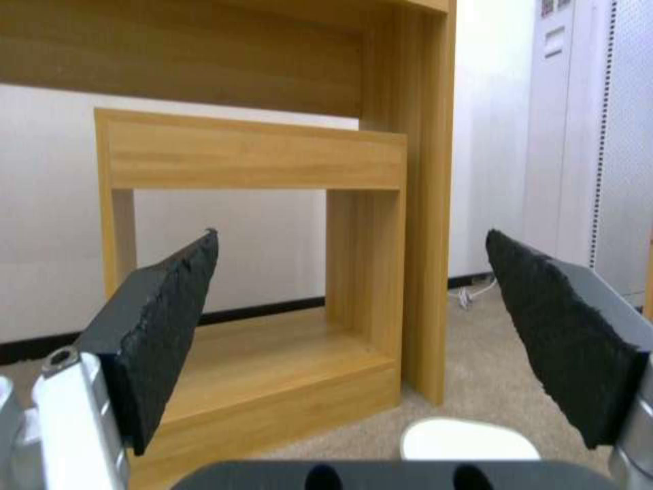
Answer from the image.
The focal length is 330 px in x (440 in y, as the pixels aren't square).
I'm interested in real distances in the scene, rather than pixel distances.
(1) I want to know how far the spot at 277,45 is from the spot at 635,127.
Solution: The real-world distance between the spot at 277,45 and the spot at 635,127 is approximately 1214 millimeters.
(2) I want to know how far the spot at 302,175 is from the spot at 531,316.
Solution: The real-world distance between the spot at 302,175 and the spot at 531,316 is approximately 538 millimeters.
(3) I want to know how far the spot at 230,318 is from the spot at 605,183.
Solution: The real-world distance between the spot at 230,318 and the spot at 605,183 is approximately 1337 millimeters.
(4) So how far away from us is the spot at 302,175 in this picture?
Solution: The camera sees the spot at 302,175 at a depth of 617 millimeters.
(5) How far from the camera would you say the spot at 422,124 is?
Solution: The distance from the camera to the spot at 422,124 comes out to 792 millimeters.
